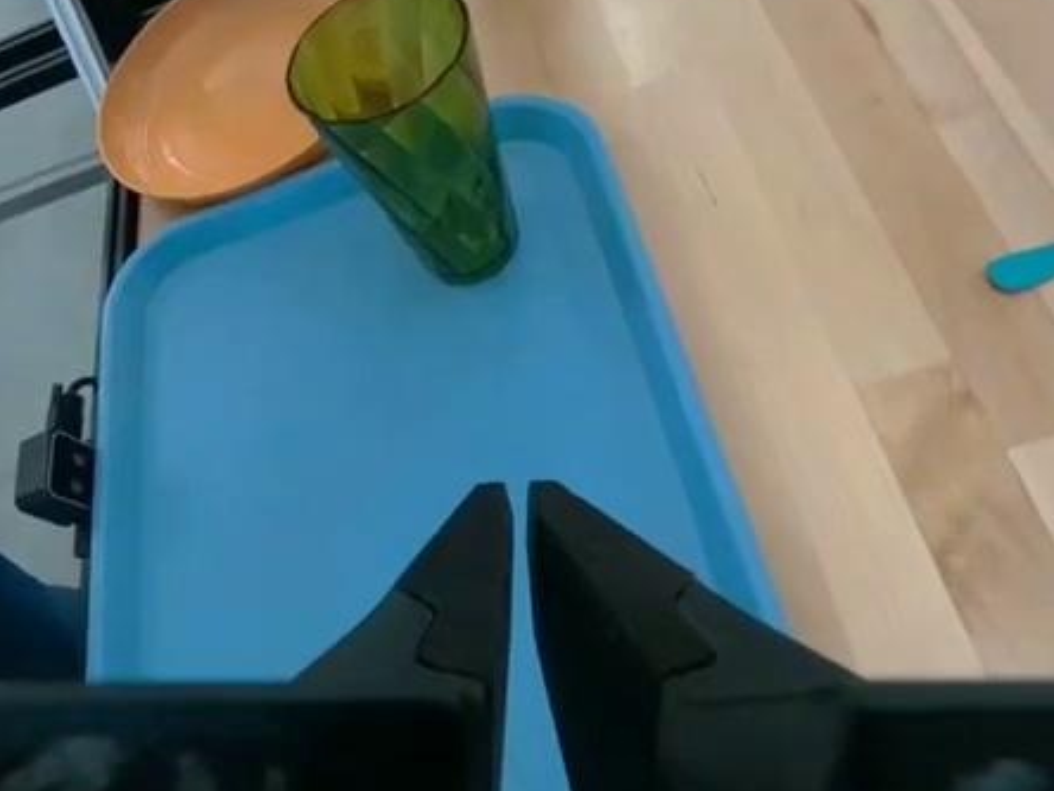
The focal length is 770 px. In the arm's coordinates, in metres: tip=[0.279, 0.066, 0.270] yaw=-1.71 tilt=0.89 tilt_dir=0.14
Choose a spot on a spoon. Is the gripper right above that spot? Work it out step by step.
Spoon: pixel (1029, 269)
Where the gripper would land: (678, 708)
Offset right in the image ≈ 0.193 m
Offset up in the image ≈ 0.193 m
Image right, in the arm's axes = (cos(yaw), sin(yaw)) = (cos(-1.71), sin(-1.71)) = (-0.139, -0.990)
Image up, in the arm's axes = (-sin(yaw), cos(yaw)) = (0.990, -0.139)
Move = offset right × image right + offset up × image up = 0.193 × (-0.139, -0.990) + 0.193 × (0.990, -0.139) = (0.164, -0.218) m
New position = tip + move = (0.279, 0.066) + (0.164, -0.218) = (0.443, -0.152) m
Length of the move = √(0.164² + (-0.218)²) = 0.273 m
Lined up (within 0.02 m)? 0.273 ≥ 0.02, so no
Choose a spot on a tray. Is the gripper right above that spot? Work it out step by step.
Tray: pixel (333, 388)
Where the gripper would land: (678, 708)
Offset right in the image ≈ -0.181 m
Offset up in the image ≈ 0.190 m
Image right, in the arm's axes = (cos(yaw), sin(yaw)) = (cos(-1.71), sin(-1.71)) = (-0.139, -0.990)
Image up, in the arm's axes = (-sin(yaw), cos(yaw)) = (0.990, -0.139)
Move = offset right × image right + offset up × image up = -0.181 × (-0.139, -0.990) + 0.190 × (0.990, -0.139) = (0.213, 0.153) m
New position = tip + move = (0.279, 0.066) + (0.213, 0.153) = (0.492, 0.219) m
Length of the move = √(0.213² + 0.153²) = 0.262 m
Lined up (within 0.02 m)? 0.262 ≥ 0.02, so no
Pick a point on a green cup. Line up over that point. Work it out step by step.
Green cup: pixel (385, 74)
Where the gripper would land: (678, 708)
Offset right in the image ≈ -0.098 m
Offset up in the image ≈ 0.298 m
Image right, in the arm's axes = (cos(yaw), sin(yaw)) = (cos(-1.71), sin(-1.71)) = (-0.139, -0.990)
Image up, in the arm's axes = (-sin(yaw), cos(yaw)) = (0.990, -0.139)
Move = offset right × image right + offset up × image up = -0.098 × (-0.139, -0.990) + 0.298 × (0.990, -0.139) = (0.309, 0.056) m
New position = tip + move = (0.279, 0.066) + (0.309, 0.056) = (0.588, 0.122) m
Length of the move = √(0.309² + 0.056²) = 0.314 m
Lined up already (within 0.02 m)? 0.314 ≥ 0.02, so no
